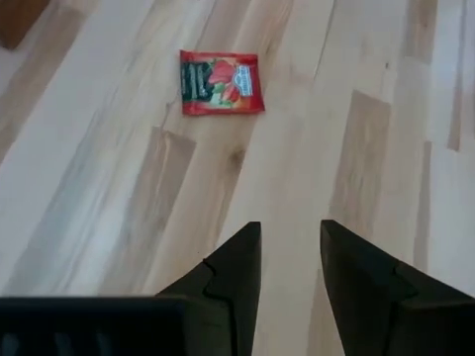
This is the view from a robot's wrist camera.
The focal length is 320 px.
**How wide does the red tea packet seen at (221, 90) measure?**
7.4 cm

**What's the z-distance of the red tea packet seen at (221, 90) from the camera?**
29.8 cm

